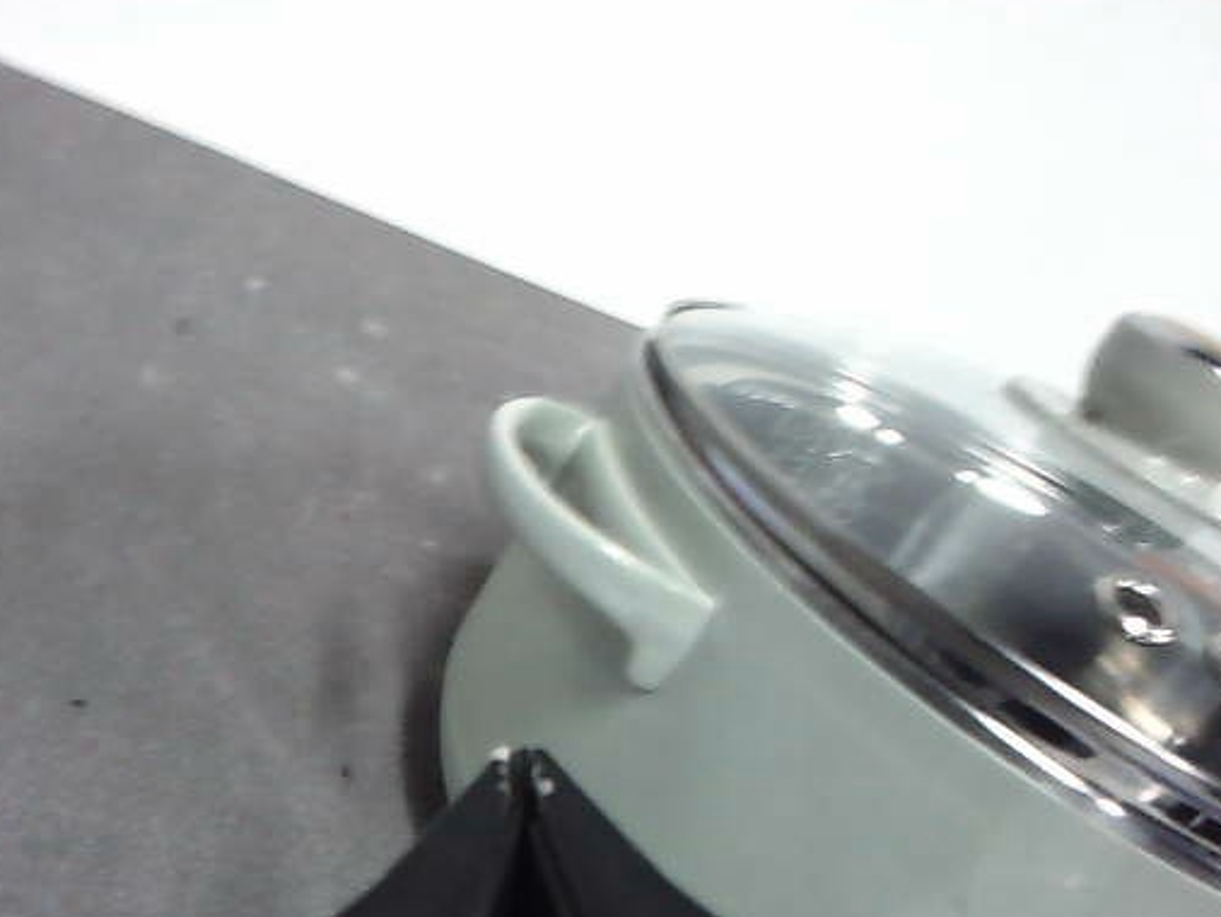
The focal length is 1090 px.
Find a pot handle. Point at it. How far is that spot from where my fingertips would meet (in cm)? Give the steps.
Where the fingertips would meet: pixel (522, 787), depth ≈ 13.3 cm
Pot handle: pixel (635, 582), depth ≈ 21.1 cm
Ahead = object depth - fingertip depth = 21.1 - 13.3 = 7.8 cm
Right of the fingertips ≈ 2.2 cm
Down from the fingertips ≈ -2.4 cm
Distance = √(ahead² + right² + down²) = √(7.8² + 2.2² + (-2.4)²) = 8.5 cm
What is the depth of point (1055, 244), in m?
0.840
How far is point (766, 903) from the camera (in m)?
0.212
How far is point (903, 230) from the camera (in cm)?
81.1
